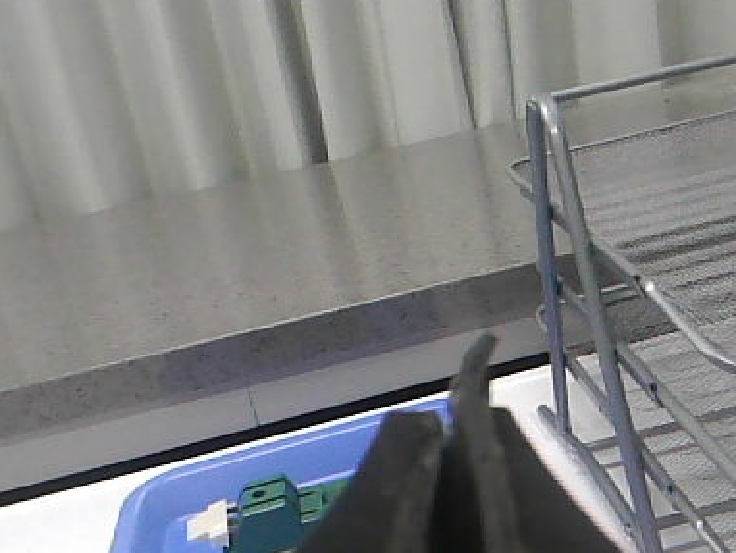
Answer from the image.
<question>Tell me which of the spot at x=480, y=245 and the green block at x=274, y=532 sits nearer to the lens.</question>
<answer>green block at x=274, y=532</answer>
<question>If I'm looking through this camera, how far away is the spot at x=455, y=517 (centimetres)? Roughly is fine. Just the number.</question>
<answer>10</answer>
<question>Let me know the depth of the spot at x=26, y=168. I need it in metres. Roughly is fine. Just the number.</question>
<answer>1.23</answer>
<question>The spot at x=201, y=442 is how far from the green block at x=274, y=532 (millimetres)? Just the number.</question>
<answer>199</answer>
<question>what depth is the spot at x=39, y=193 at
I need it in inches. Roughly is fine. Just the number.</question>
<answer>49</answer>
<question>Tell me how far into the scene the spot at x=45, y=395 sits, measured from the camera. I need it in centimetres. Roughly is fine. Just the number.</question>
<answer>73</answer>
